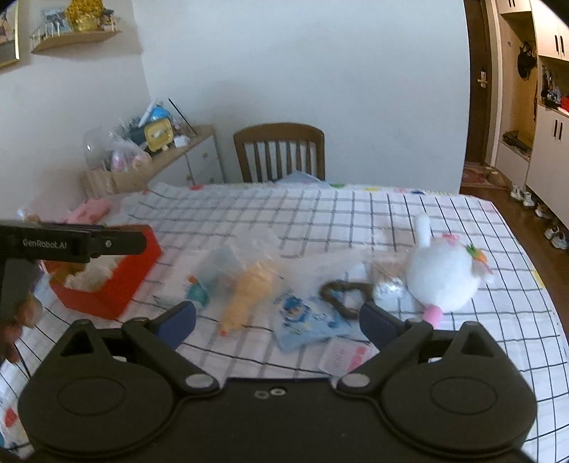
1. The blue packet at (305, 320) vs the spot at (180, 129), which is nearer the lens?
The blue packet at (305, 320) sits closer.
2. In this picture, how far from the camera is the wooden chair at (280, 150) (centimetres)?
About 123.4 centimetres from the camera.
3. Measure the wooden chair at (280, 150) to the spot at (434, 430), straight line. Give it in centimetres.
Approximately 129.4 centimetres.
4. Of the white plush toy at (441, 278) and the checked cloth at (320, 213), which lies nearer to the camera?
It looks like the white plush toy is nearer.
5. Could you estimate how far the side cabinet at (170, 156) is from the camera (centimetres)?
Somewhere near 97.9 centimetres.
